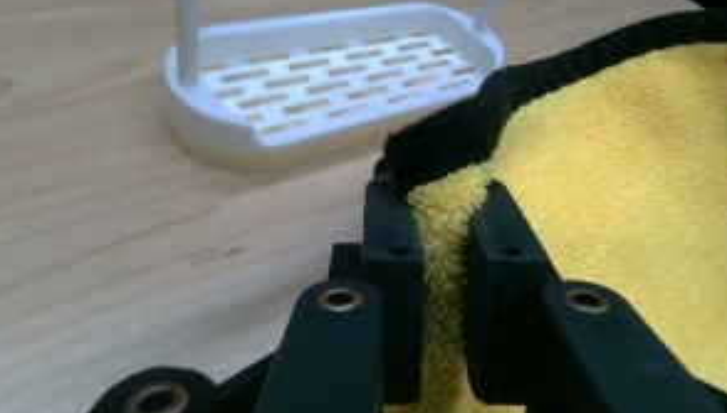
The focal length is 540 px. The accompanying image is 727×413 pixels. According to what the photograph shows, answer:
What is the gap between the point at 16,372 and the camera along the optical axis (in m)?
0.148

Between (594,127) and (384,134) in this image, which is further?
(384,134)

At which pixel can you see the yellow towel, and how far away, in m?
(646, 186), 0.144 m

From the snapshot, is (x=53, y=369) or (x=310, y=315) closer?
(x=310, y=315)

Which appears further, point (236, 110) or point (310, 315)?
point (236, 110)

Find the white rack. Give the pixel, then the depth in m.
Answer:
[330, 80], 0.245 m

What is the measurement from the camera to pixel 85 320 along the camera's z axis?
161 mm

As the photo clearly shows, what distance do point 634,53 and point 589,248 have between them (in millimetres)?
70

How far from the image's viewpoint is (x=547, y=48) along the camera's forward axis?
33.6cm

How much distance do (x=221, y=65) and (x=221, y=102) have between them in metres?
0.025

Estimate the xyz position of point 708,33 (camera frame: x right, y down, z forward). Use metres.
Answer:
(0.105, -0.053, 0.157)

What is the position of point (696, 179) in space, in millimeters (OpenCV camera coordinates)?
(97, -8, 153)

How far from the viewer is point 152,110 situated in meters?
0.225

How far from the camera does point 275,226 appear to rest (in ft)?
0.649

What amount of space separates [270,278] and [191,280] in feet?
0.083

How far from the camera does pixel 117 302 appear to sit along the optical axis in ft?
0.545

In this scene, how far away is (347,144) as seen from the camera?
22.9 cm

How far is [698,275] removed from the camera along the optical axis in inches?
5.79

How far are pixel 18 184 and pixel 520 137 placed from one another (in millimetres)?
168
